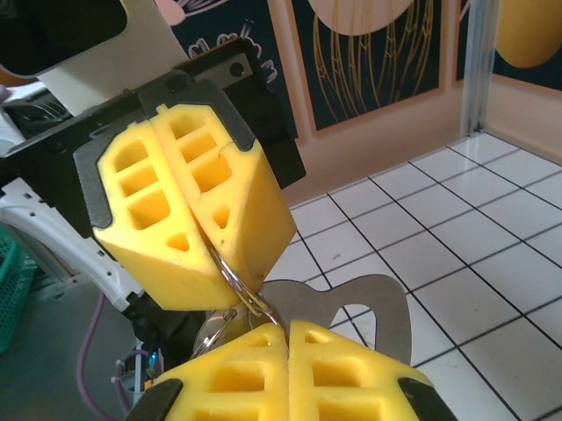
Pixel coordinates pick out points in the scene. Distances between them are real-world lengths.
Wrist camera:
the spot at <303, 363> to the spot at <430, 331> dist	45.7 cm
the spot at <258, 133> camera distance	15.2 cm
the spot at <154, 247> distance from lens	8.4 cm
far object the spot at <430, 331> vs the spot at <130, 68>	The spot at <430, 331>
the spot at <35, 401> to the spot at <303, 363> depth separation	45.3 cm
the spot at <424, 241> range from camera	58.6 cm
